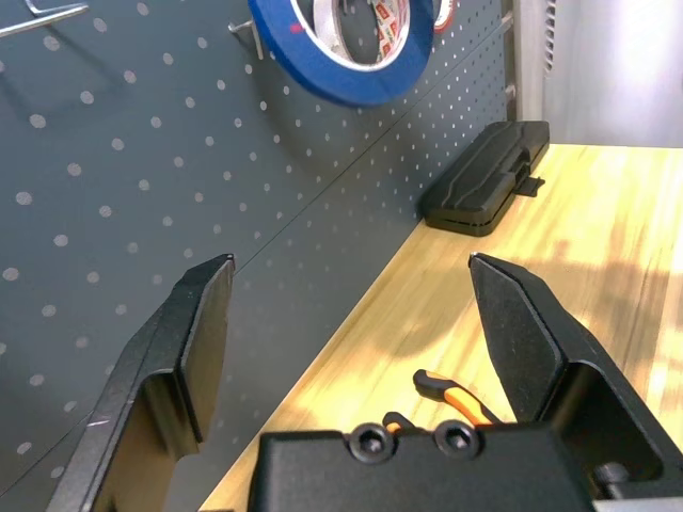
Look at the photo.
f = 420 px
1. Work out how far the spot at x=413, y=420 is from the camera's viewpoint.
303 mm.
2. Tell me which of the spot at x=478, y=485 and the spot at x=133, y=378 is more distant from the lens.
The spot at x=133, y=378.
3. Which of the spot at x=5, y=145 or the spot at x=590, y=425 is the shorter distance from the camera?
The spot at x=590, y=425.
4. What's the camera's distance to the spot at x=84, y=451?
64 mm.
